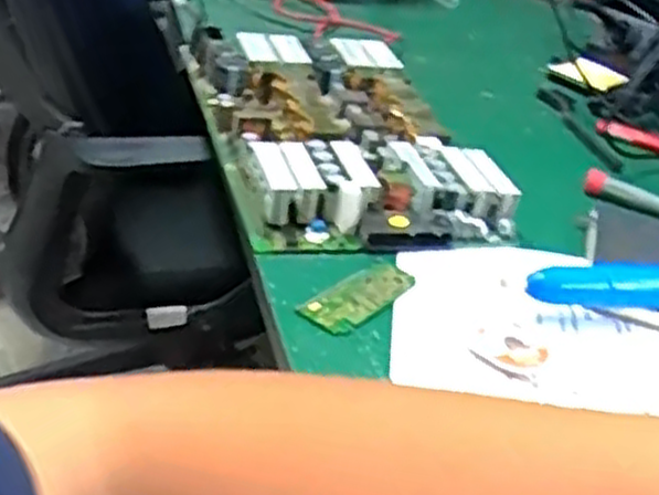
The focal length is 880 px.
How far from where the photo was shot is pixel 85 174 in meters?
0.944

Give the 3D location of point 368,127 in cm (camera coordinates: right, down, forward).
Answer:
(3.2, -9.8, 72.1)

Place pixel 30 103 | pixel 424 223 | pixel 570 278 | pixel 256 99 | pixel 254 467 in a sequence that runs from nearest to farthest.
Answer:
pixel 254 467
pixel 570 278
pixel 424 223
pixel 256 99
pixel 30 103

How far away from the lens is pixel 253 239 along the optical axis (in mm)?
593

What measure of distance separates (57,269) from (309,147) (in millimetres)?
501

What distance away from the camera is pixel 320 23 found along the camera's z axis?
1.018m

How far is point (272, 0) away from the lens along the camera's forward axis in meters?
1.083

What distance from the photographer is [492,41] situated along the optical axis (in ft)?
3.558

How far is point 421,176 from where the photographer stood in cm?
65.6

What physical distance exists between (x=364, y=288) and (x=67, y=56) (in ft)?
2.866

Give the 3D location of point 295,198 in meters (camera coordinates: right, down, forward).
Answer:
(-0.024, -0.034, 0.608)

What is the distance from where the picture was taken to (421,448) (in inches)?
11.33

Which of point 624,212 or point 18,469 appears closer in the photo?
point 18,469

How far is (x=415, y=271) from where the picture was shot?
0.589 metres

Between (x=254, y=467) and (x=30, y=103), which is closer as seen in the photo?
(x=254, y=467)

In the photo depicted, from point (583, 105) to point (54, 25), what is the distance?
73.9 cm

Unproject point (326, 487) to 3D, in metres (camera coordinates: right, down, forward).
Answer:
(-0.001, 0.076, 0.278)

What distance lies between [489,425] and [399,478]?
3.8 cm

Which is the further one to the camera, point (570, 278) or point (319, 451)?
point (570, 278)

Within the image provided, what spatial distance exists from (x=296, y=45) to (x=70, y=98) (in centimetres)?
56.2

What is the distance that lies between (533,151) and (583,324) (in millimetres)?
271

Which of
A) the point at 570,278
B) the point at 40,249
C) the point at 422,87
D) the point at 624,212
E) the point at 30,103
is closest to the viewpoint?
the point at 570,278

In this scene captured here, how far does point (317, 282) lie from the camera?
0.569 metres
